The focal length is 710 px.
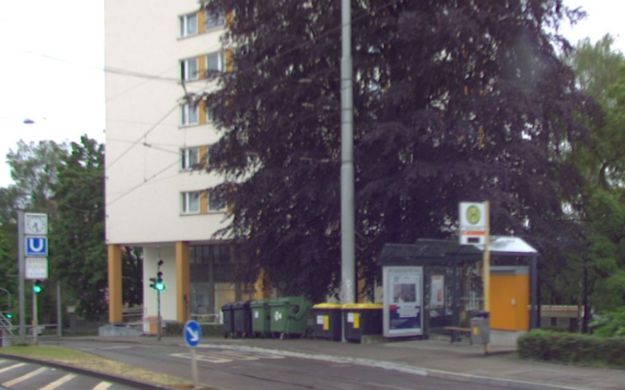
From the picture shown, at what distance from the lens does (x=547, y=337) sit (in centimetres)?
1466

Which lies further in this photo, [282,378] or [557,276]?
[557,276]

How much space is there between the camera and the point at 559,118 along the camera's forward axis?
2575cm

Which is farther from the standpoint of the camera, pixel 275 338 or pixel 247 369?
pixel 275 338

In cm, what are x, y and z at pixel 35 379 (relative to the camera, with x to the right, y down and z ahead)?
(-455, 297, 1178)

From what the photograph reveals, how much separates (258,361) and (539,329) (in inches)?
237

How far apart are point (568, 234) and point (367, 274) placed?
26.6ft

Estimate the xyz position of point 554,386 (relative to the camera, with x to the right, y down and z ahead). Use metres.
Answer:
(3.87, 2.95, 10.85)

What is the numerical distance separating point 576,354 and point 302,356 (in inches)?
233

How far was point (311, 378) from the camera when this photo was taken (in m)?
11.6

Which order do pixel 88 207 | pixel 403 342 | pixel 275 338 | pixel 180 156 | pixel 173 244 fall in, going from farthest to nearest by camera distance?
pixel 88 207
pixel 173 244
pixel 180 156
pixel 275 338
pixel 403 342

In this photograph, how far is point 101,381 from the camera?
11.0 meters

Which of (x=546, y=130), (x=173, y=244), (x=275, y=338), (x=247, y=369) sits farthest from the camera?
(x=173, y=244)

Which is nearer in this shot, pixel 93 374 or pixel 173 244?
pixel 93 374

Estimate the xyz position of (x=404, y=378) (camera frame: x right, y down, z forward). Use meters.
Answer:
(1.55, 2.99, 11.57)

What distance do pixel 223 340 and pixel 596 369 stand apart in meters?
12.8

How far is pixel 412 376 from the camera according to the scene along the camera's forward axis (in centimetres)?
1202

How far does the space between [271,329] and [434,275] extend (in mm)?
6952

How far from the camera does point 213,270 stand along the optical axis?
47099 millimetres

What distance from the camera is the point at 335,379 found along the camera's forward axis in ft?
38.1

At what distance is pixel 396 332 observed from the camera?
20155 millimetres

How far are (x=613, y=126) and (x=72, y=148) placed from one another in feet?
153

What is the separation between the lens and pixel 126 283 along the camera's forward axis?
59.3m
